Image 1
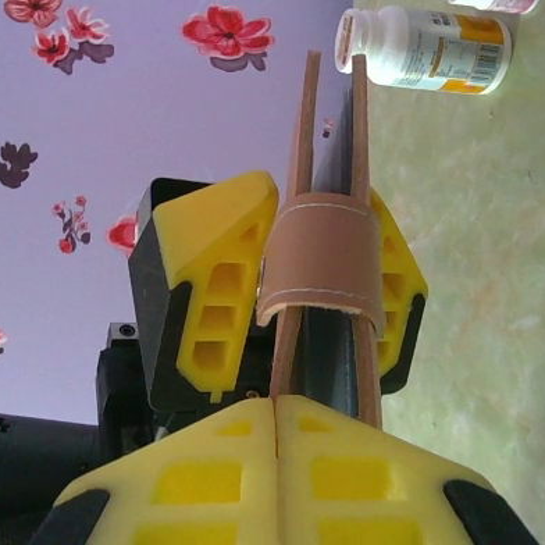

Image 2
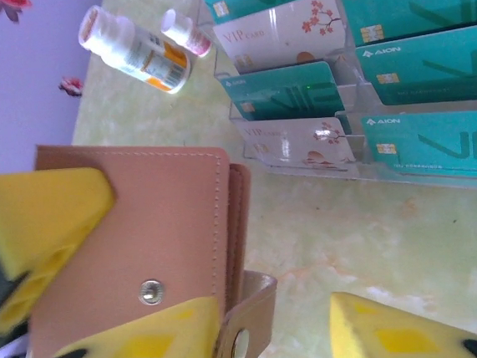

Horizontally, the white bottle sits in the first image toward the right.
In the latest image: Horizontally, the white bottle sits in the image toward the left.
